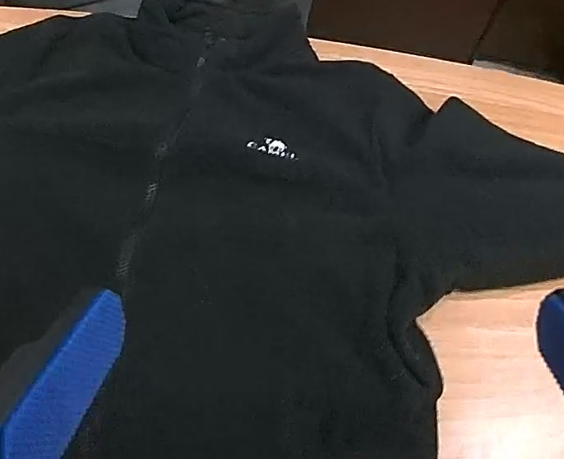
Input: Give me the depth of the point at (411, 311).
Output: 39.7 centimeters.
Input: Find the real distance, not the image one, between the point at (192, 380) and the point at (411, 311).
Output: 17.8 centimeters.
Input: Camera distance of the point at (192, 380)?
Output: 35.5 centimeters.
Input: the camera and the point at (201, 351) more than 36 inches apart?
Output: Nope.
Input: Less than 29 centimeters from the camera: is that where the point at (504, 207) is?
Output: Nope.
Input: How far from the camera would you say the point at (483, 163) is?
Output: 47.0 centimeters.
